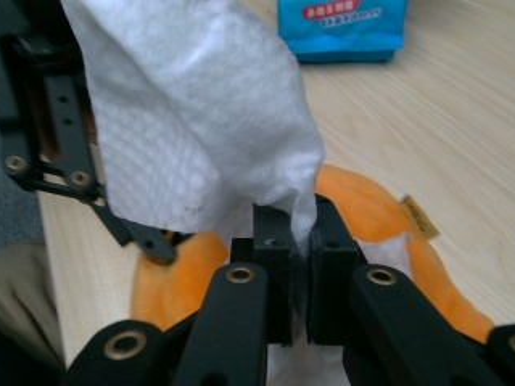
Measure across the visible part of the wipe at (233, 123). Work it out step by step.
Real size ≈ 5.8 cm
Edges: (97, 123), (313, 123)
Size in the image = 313 - 97 = 216 px
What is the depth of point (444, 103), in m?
0.29
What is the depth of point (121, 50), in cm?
8.0
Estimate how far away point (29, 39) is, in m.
0.14
